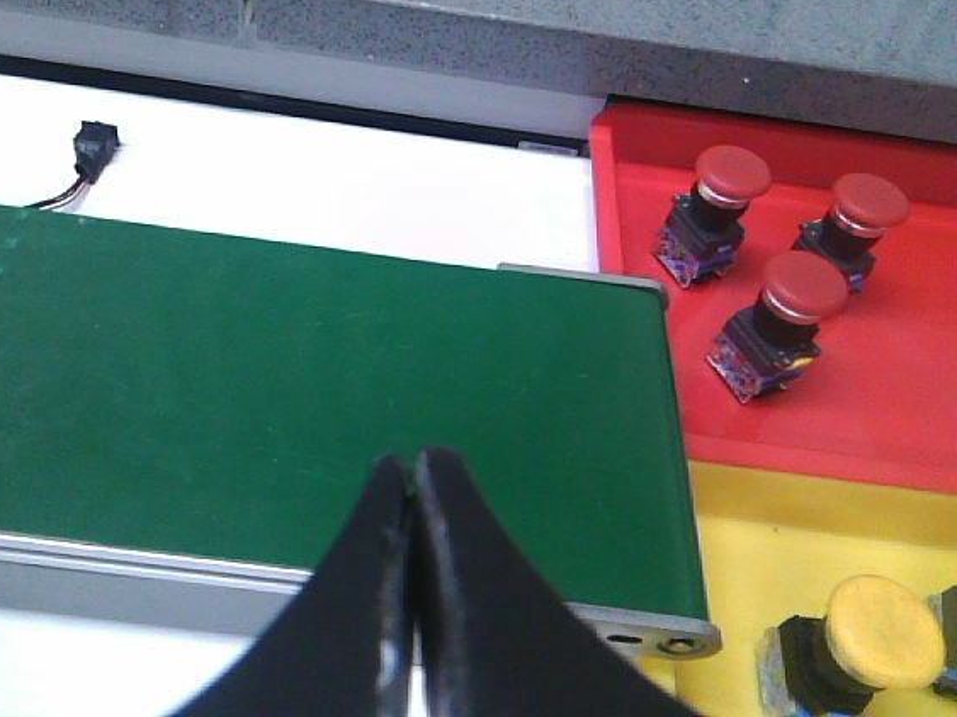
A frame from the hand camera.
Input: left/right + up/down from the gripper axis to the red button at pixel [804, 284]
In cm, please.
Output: right 17.3 cm / down 6.0 cm
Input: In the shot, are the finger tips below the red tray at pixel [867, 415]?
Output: yes
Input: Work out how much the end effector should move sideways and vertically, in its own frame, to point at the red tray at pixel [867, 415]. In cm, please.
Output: right 22.7 cm / down 13.8 cm
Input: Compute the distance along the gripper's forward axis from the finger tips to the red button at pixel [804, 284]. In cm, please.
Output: 25.9 cm
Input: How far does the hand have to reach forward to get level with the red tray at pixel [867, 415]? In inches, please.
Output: 11.1 in
